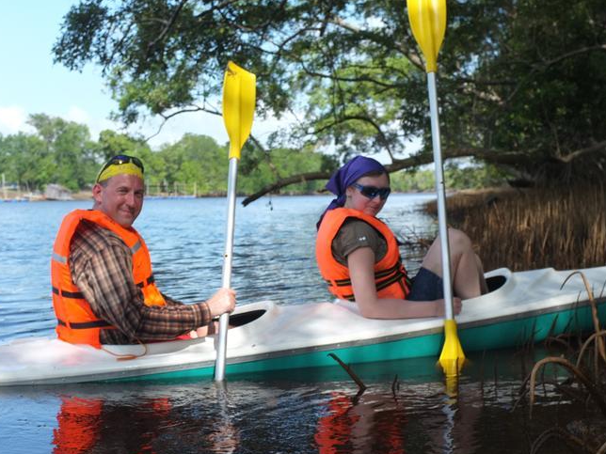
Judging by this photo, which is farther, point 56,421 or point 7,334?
point 7,334

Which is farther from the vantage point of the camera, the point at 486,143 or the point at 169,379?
the point at 486,143

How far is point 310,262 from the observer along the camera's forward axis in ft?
46.8

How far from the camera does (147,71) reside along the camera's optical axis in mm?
12426

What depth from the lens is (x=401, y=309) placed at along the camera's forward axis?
5603mm

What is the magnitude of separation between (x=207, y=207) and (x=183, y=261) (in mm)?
52409

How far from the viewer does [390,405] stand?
4662mm

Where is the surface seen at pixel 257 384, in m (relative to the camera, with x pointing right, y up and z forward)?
(-0.27, -0.93, 5.17)

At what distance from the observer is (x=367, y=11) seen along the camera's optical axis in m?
15.4

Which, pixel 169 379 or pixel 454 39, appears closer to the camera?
pixel 169 379

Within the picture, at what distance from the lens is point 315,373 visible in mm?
5447

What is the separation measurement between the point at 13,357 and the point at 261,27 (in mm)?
7607

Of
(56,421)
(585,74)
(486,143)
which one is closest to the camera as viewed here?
(56,421)

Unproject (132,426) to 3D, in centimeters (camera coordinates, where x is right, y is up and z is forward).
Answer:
(-84, -98, 429)

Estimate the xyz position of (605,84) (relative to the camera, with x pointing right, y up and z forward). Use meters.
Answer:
(4.44, 2.11, 13.05)

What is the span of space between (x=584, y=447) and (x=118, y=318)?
2857 millimetres

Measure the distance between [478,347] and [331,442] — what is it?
2.22 metres

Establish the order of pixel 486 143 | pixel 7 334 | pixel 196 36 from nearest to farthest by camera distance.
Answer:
pixel 7 334
pixel 196 36
pixel 486 143

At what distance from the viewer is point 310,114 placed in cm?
1675

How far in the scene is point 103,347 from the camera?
16.8ft

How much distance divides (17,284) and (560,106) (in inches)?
333

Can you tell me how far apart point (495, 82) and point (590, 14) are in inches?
74.0

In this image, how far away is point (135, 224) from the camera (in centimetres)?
3769
